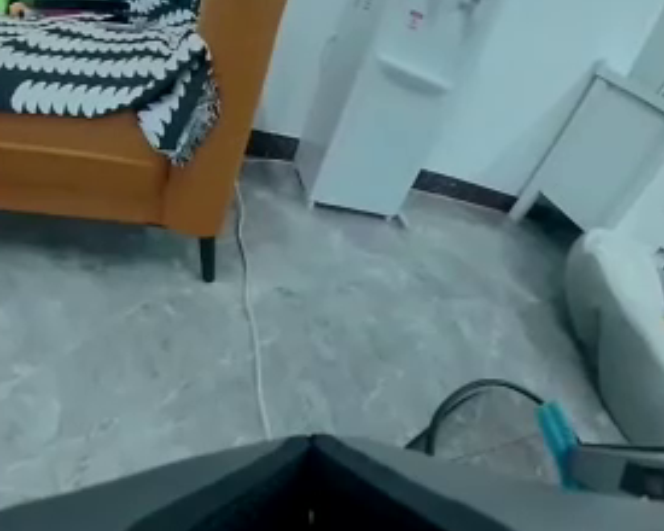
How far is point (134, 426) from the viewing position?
0.43 metres

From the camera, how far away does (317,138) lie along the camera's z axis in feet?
3.33

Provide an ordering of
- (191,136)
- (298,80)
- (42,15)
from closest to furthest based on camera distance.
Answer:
1. (191,136)
2. (42,15)
3. (298,80)

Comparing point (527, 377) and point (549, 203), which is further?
point (549, 203)

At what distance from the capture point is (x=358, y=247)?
0.97m

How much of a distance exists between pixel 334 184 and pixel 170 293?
0.56m

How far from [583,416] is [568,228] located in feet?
4.46

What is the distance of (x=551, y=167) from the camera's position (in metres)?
1.48

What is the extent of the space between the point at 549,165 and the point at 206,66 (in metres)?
1.61

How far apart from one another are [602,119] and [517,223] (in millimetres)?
603

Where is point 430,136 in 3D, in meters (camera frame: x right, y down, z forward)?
(0.277, -0.358, 0.968)

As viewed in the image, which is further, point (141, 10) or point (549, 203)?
point (549, 203)

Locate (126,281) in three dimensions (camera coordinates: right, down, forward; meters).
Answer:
(-0.372, 0.028, 0.602)

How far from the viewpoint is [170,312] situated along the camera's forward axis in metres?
0.59

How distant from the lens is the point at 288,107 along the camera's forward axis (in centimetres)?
108.9

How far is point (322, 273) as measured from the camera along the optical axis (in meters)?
0.83

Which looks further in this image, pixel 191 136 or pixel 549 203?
pixel 549 203

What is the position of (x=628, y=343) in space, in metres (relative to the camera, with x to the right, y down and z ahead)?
(0.749, 0.194, 0.774)

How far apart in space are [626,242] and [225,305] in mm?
1434

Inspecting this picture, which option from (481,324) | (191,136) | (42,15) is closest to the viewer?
(191,136)

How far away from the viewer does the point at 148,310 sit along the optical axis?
57.6 centimetres

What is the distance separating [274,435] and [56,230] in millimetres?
578

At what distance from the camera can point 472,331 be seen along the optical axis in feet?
2.87
